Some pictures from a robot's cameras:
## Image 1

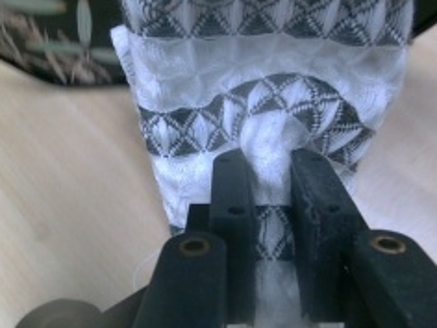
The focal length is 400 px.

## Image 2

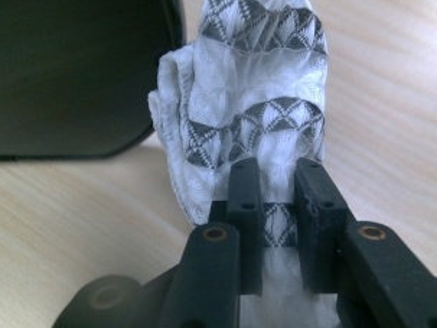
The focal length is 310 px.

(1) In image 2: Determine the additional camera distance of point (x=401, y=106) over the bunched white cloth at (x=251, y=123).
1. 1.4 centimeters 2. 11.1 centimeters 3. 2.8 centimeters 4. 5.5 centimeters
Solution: 4.
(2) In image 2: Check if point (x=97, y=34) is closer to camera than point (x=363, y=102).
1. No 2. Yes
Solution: 2.
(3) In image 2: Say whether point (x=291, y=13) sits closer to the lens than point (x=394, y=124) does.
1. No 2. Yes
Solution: 2.
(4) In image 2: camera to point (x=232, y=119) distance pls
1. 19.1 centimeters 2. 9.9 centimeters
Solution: 2.
